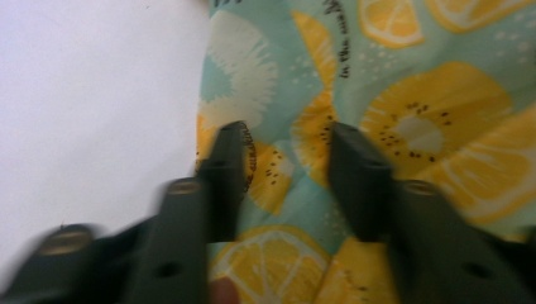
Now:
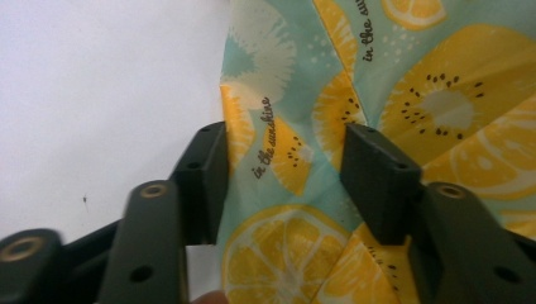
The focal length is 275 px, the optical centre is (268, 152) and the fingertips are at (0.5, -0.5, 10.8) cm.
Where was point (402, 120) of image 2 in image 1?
[379, 141]
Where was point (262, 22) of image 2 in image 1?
[242, 41]
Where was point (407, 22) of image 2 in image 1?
[385, 39]
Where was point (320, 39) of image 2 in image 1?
[302, 61]
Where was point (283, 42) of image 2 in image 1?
[265, 63]
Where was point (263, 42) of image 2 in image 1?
[243, 62]
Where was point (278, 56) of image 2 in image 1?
[259, 77]
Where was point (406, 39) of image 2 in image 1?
[384, 57]
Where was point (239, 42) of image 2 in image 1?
[217, 62]
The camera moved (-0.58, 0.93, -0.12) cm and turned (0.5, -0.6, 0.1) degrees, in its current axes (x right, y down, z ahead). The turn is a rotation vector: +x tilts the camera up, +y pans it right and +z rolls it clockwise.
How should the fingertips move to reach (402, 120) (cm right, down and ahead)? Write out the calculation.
Match in image 1: (379, 141)
Lens distortion: small
Without the rotation = (379, 141) rotated by (-0.5, 0.6, -0.1) degrees = (382, 143)
Shift in y = 143 − 120 = 23 px
Pixels from centre = 143 − 152 = -9 px
Depth = (focal length × move down − pixels from centre × move ahead) ÷ shift = (275 × 0.93 − (-9) × (-0.12)) ÷ 23 = (255.75 − 1.08) ÷ 23 = 254.67 ÷ 23 = 11.1 cm
Right of the camera = (x − centre x) × depth ÷ focal length = (402 − 268) × 11.1 ÷ 275 = 5.4 cm
Down from the camera = (y − centre y) × depth ÷ focal length = (120 − 152) × 11.1 ÷ 275 = -1.3 cm
From the fingertips = (right, down, depth) − fingertips = (5.4, -1.3, 11.1) − (0.5, -0.5, 10.8) = (4.9, -0.8, 0.3) cm
If I closed now, would that point be between the fingertips? maybe
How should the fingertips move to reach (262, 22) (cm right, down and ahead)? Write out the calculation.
Match in image 1: (242, 41)
Lens distortion: small
Without the rotation = (242, 41) rotated by (-0.5, 0.6, -0.1) degrees = (245, 44)
Shift in y = 44 − 22 = 22 px
Pixels from centre = 44 − 152 = -108 px
Depth = (focal length × move down − pixels from centre × move ahead) ÷ shift = (275 × 0.93 − (-108) × (-0.12)) ÷ 22 = (255.75 − 12.96) ÷ 22 = 242.79 ÷ 22 = 11.0 cm
Right of the camera = (x − centre x) × depth ÷ focal length = (262 − 268) × 11.0 ÷ 275 = -0.2 cm
Down from the camera = (y − centre y) × depth ÷ focal length = (22 − 152) × 11.0 ÷ 275 = -5.2 cm
From the fingertips = (right, down, depth) − fingertips = (-0.2, -5.2, 11.0) − (0.5, -0.5, 10.8) = (-0.7, -4.7, 0.2) cm
If I closed now, would that point be between the fingertips? no
